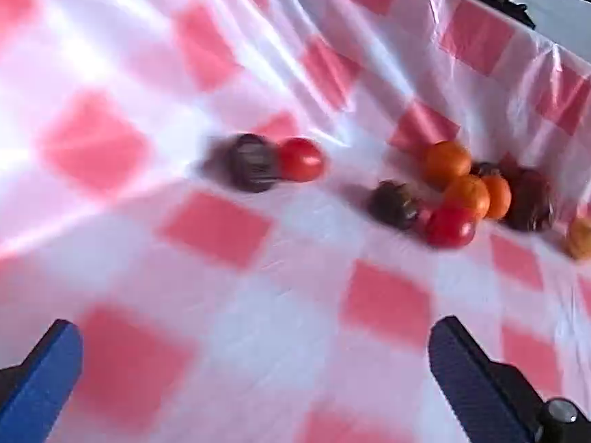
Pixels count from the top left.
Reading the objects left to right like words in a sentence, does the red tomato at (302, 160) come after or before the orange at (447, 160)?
before
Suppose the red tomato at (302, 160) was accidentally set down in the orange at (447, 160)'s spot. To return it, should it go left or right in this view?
left
